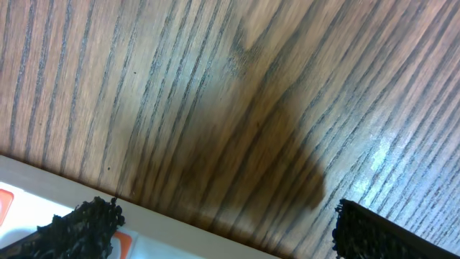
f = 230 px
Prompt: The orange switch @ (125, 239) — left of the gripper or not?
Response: Yep

